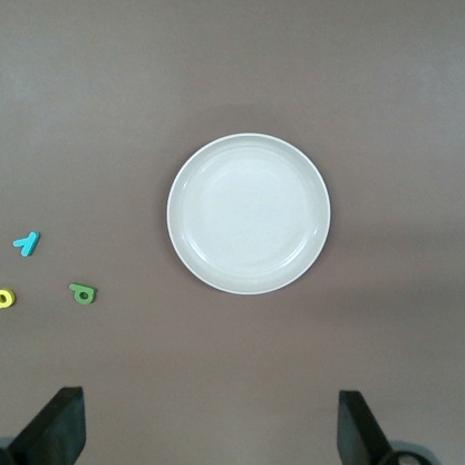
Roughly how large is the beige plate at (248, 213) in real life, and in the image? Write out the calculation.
Real size: about 19.9 cm
Opposite edges: (166, 214), (330, 214)
Apparent size = 330 - 166 = 164 px
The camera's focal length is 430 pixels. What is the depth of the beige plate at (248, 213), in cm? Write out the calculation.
Distance from the camera = focal length * real size / apparent size = 430 * 19.9 / 164 = 52.2 cm
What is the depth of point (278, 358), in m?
0.588
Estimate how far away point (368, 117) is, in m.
0.524
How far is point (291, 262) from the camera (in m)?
0.549
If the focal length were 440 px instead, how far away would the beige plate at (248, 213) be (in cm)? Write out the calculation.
Distance from the camera = focal length * real size / apparent size = 440 * 19.9 / 164 = 53.4 cm
